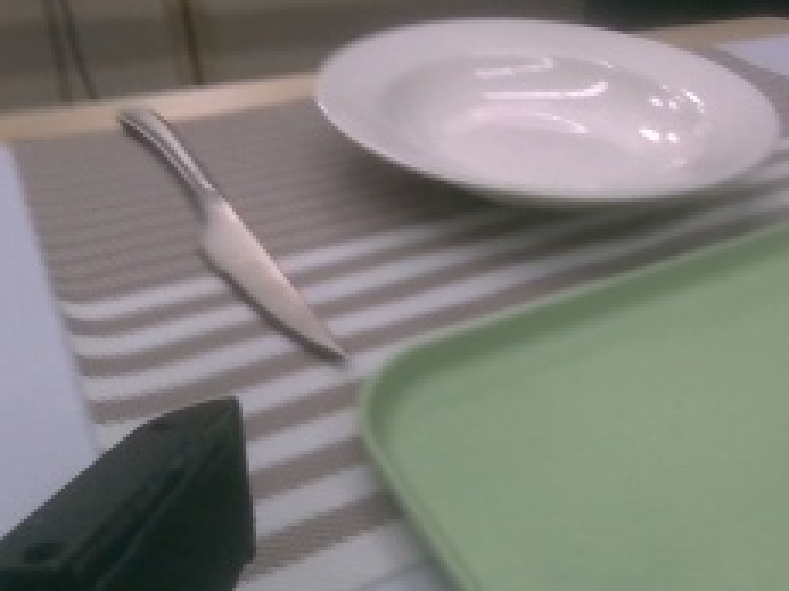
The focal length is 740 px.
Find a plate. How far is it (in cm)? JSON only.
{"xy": [548, 107], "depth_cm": 39.4}
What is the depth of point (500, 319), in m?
0.24
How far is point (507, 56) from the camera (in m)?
0.40
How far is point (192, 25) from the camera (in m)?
1.24
